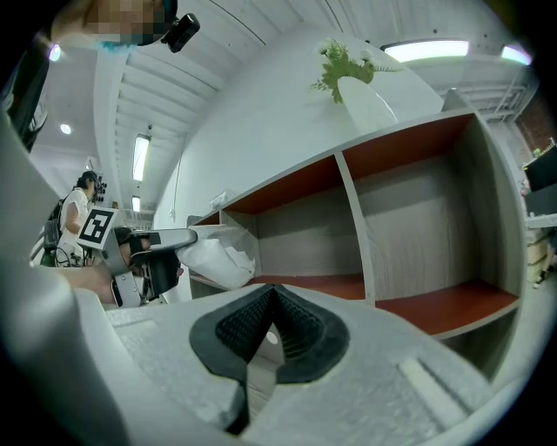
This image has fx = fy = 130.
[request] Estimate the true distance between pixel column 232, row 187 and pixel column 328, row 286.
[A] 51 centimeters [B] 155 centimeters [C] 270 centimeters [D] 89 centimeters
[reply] A
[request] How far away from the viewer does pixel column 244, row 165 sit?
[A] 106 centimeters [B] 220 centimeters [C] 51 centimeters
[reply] C
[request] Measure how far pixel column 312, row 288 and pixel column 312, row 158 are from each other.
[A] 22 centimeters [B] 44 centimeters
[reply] A
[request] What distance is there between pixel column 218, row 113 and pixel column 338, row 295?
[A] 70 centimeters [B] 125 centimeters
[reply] B
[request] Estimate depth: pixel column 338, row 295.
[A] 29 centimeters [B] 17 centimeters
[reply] B
